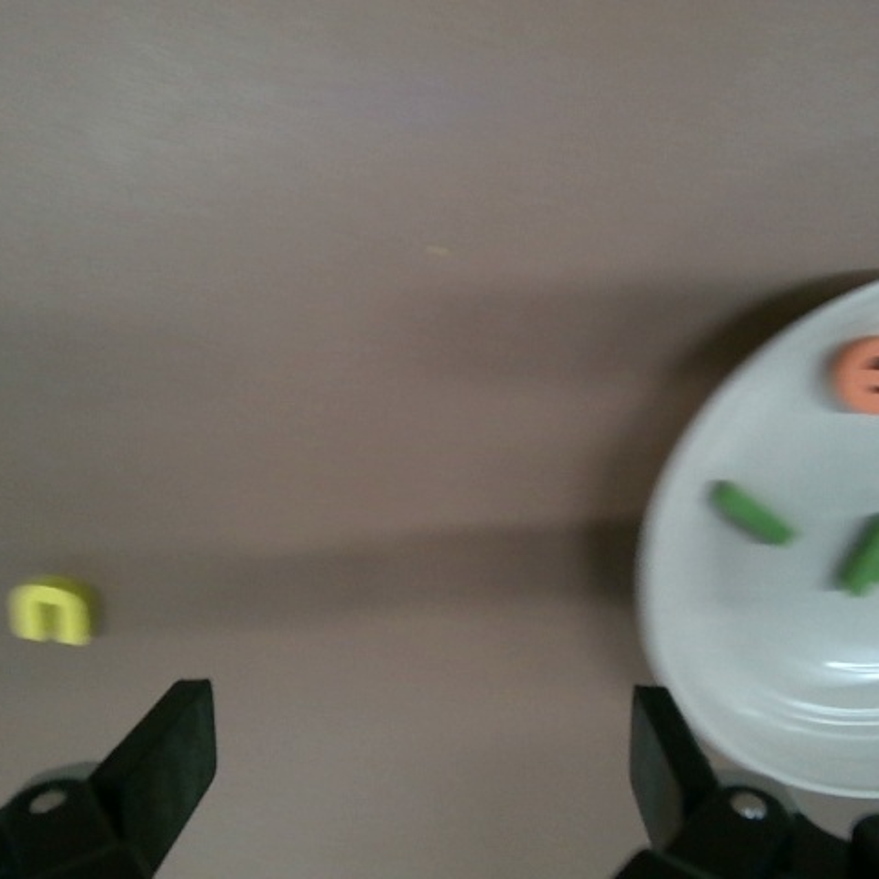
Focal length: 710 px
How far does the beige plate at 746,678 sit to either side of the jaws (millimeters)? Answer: I'd say 115 millimeters right.
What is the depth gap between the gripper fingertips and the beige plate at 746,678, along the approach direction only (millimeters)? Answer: 100 millimeters ahead.
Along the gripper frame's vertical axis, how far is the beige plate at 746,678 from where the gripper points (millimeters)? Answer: You'd move 43 millimeters down.
